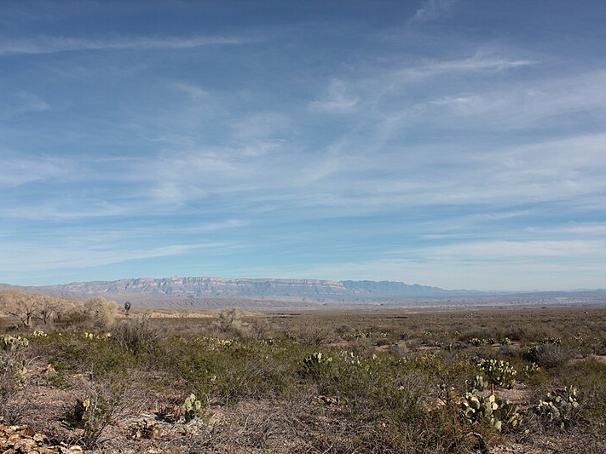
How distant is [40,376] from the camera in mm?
9904

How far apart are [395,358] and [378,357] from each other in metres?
1.51

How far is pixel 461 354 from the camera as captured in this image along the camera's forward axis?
53.2 feet

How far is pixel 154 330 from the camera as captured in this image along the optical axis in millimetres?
15675

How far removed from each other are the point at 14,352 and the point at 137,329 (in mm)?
5419

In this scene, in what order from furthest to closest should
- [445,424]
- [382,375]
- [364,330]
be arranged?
[364,330], [382,375], [445,424]

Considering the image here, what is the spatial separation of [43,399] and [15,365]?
0.85 m

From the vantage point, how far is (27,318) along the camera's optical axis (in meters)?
32.3

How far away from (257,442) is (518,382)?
1020 cm

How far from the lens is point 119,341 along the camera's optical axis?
47.1 feet

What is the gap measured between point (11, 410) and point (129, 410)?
5.65 ft

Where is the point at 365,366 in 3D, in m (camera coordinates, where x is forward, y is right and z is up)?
(9.61, 1.47, -3.28)

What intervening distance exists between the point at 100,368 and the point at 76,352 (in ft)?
6.35

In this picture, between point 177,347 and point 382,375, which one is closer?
point 382,375

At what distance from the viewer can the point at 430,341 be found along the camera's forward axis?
80.6 ft

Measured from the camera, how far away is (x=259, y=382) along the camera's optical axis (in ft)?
30.1

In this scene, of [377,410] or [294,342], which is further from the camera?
[294,342]

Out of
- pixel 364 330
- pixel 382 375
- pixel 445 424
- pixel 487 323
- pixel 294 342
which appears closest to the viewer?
pixel 445 424

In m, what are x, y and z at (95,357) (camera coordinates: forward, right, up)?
(10.57, -5.21, -3.29)

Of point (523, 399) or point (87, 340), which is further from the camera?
point (87, 340)

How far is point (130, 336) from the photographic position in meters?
14.8

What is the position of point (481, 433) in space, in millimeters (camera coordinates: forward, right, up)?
(6074, 2683, -3091)

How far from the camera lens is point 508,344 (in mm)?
21234
